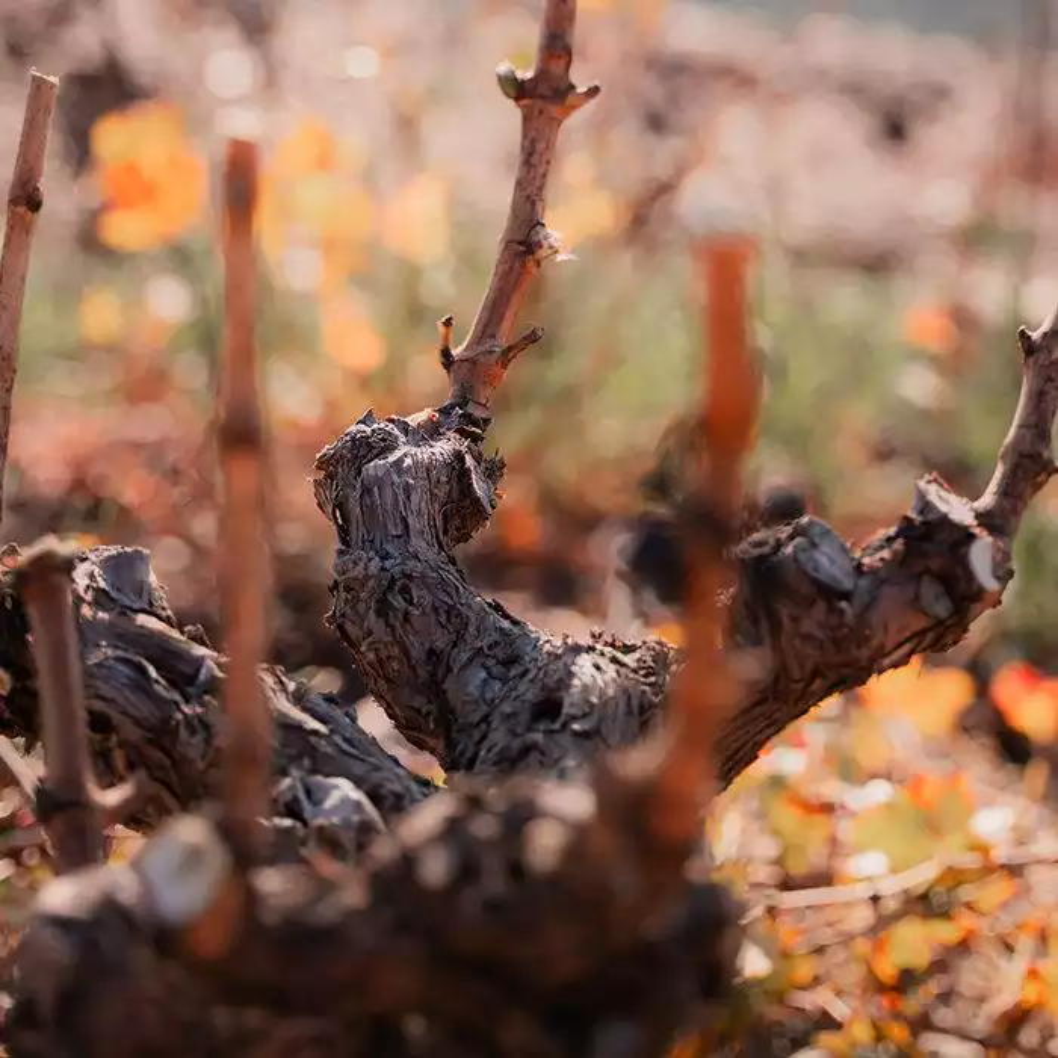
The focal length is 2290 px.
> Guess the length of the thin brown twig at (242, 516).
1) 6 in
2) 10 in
1
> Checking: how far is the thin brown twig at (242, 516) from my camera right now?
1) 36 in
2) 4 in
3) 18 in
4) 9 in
3
